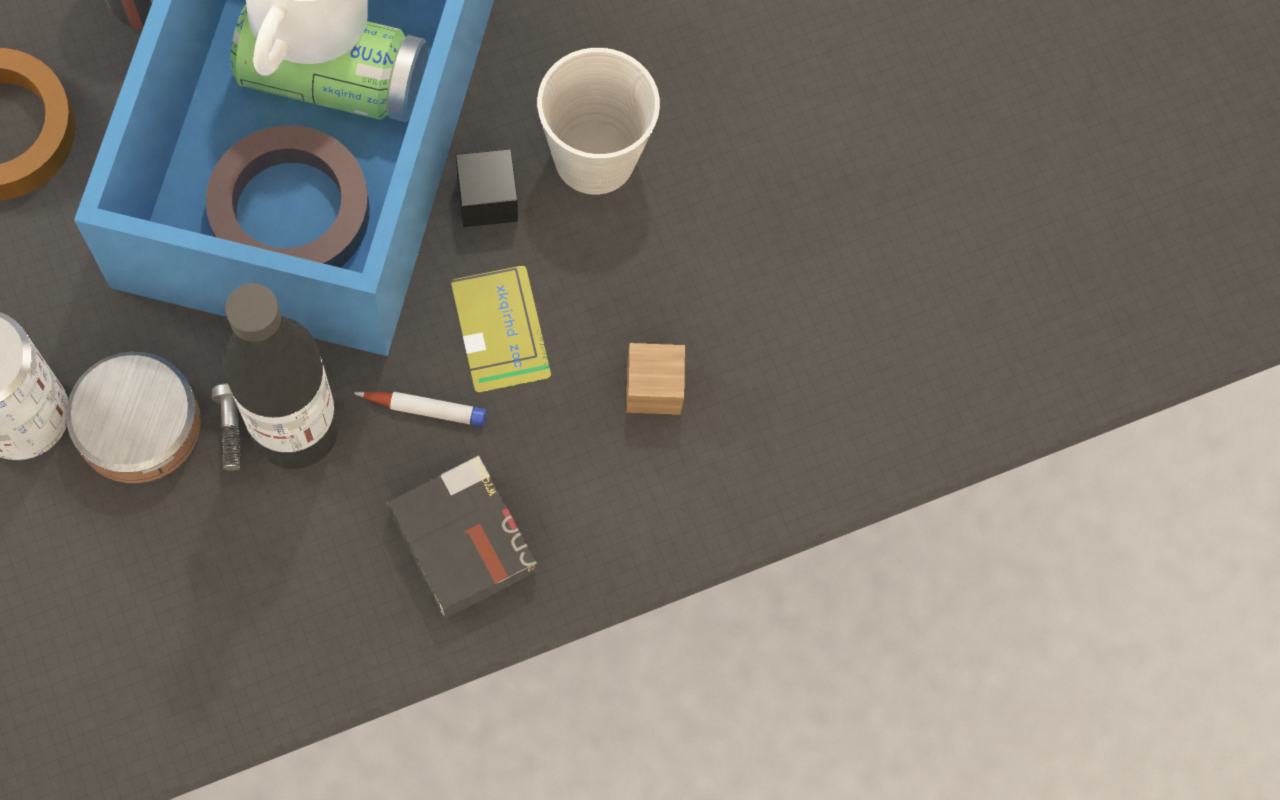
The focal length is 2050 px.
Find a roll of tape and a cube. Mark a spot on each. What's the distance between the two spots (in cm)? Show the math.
Roll of tape: pixel (283, 151), depth ~ 144.4 cm
Cube: pixel (655, 378), depth ~ 138.9 cm
Offset across the image ~ 30.8 cm
Depth offset = 144.4 - 138.9 = 5.5 cm
Straight-line distance = sqrt(offset across the image**2 + depth offset**2) = sqrt(30.8**2 + 5.5**2) = 31.3 cm
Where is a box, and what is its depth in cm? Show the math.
Pixel: (462, 536)
Edge pixels: (432, 479), (492, 594)
Size in the image = sqrt((492 - 432)**2 + (594 - 479)**2) = 130 px
Physical size ~ 8.8 cm
Distance = focal length * physical size / size in the image = 2050 * 8.8 / 130 = 138.8 cm
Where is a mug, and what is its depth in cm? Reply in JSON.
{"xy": [304, 30], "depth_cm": 137.4}
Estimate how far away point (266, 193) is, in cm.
145.5
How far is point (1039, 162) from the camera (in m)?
1.497
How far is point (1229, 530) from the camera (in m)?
2.295
